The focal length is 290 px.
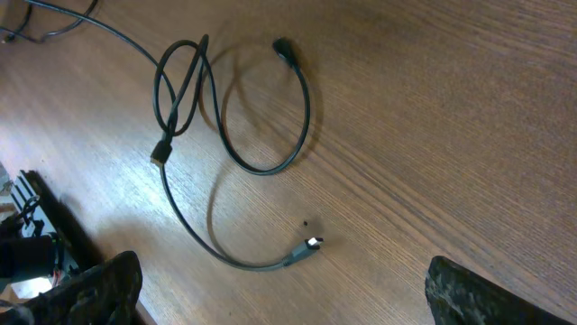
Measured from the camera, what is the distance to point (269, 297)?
1.047 feet

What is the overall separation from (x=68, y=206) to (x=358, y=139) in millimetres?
502

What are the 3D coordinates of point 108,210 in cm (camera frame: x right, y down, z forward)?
(-27.5, 7.6, 45.1)

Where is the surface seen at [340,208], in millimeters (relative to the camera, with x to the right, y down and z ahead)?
(54, 46, 293)

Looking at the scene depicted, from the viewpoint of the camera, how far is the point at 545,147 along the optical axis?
226mm

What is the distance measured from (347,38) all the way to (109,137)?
0.392m

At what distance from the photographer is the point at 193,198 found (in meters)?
0.378

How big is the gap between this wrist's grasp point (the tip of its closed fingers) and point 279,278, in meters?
0.238

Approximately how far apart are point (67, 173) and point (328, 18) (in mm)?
503

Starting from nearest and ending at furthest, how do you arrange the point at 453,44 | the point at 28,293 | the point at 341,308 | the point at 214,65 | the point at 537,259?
the point at 537,259
the point at 453,44
the point at 341,308
the point at 214,65
the point at 28,293

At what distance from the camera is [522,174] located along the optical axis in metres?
0.231

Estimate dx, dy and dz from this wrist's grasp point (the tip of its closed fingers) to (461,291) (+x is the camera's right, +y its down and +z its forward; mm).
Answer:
(47, -1, -18)

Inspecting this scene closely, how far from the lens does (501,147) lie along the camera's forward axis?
238 millimetres

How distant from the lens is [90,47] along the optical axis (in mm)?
511

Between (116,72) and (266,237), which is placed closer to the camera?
(266,237)

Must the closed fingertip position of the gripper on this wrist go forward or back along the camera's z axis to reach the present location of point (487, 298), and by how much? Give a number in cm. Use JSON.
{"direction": "back", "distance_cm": 2.7}

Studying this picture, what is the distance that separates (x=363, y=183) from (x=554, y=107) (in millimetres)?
159

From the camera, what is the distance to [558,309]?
215 mm

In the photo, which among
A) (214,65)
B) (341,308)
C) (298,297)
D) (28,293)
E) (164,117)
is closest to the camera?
(341,308)

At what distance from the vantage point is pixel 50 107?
551 mm

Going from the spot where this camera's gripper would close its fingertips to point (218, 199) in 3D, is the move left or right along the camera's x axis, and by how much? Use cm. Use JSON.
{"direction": "left", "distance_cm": 8.2}

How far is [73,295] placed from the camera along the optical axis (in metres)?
0.066

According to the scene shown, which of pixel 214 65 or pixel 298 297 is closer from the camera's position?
pixel 298 297

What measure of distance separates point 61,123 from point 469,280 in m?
0.654

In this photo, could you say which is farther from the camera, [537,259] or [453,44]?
[453,44]

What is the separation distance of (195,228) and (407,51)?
0.314 metres

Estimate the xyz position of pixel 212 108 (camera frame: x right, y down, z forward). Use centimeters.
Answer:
(-9.5, -6.9, 37.7)
